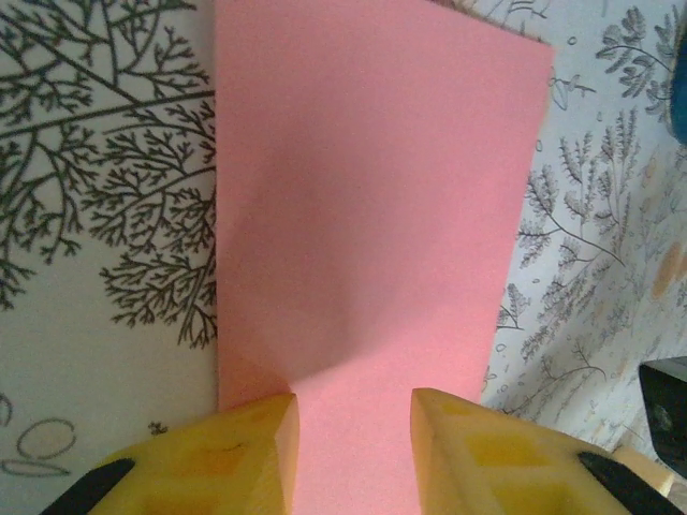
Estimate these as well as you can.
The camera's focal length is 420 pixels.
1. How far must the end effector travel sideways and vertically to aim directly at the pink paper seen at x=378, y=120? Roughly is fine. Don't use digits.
Right zero centimetres / up six centimetres.
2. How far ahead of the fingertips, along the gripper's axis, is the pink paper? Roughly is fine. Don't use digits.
Two centimetres.
